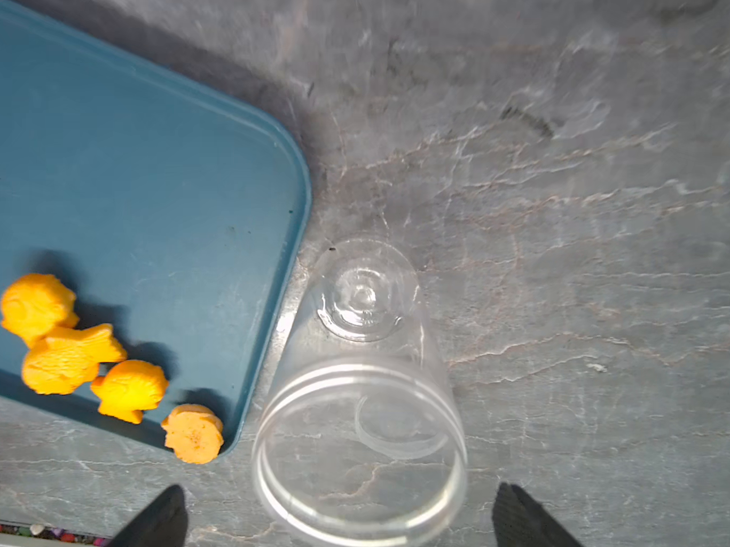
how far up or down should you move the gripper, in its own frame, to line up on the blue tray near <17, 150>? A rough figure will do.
Up by 7 cm
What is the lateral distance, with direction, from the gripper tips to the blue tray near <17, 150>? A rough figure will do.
Left by 17 cm
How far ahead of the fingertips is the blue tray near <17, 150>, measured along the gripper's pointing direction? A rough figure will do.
14 cm
